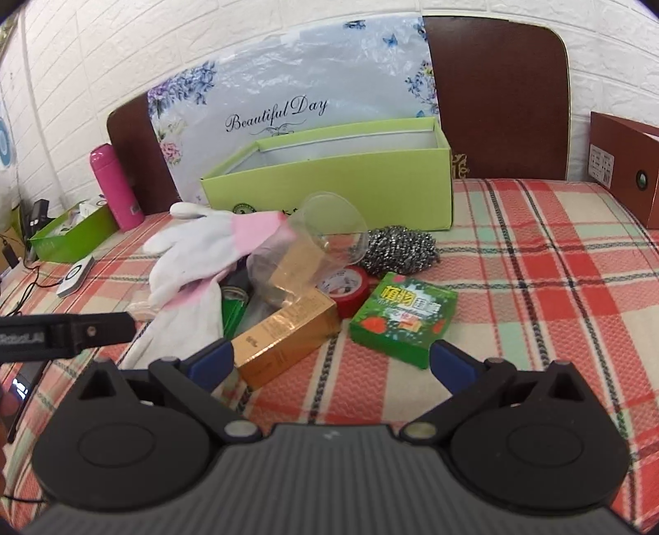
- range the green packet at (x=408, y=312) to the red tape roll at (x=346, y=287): 0.057 m
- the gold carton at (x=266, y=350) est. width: 0.038 m
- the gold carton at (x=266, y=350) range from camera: 0.189 m
